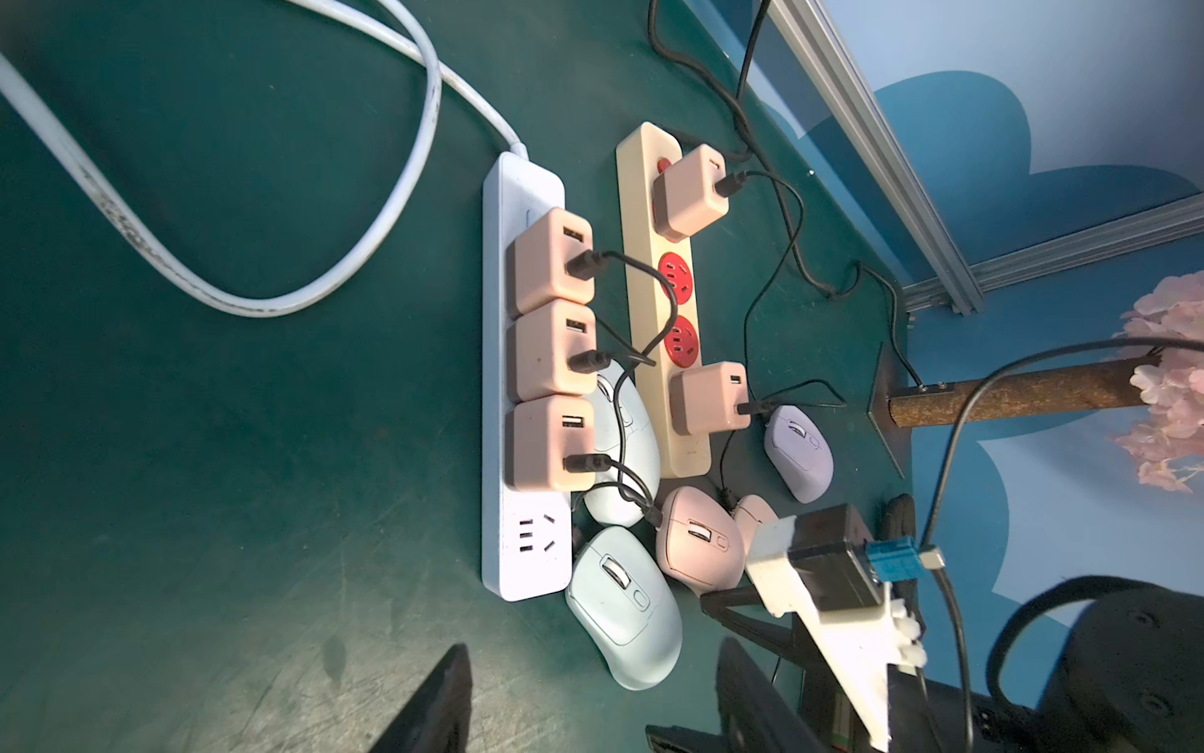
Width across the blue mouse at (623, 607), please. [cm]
It measures about 5.7 cm.
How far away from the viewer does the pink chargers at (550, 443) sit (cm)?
Close to 18.0 cm.
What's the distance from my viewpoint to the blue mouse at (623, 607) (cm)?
24.5 cm or so.
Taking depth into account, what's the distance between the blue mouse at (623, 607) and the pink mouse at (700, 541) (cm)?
That's roughly 7.0 cm.
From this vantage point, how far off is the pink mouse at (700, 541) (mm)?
Looks like 282 mm.
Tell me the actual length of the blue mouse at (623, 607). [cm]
Best guess, 9.7 cm.
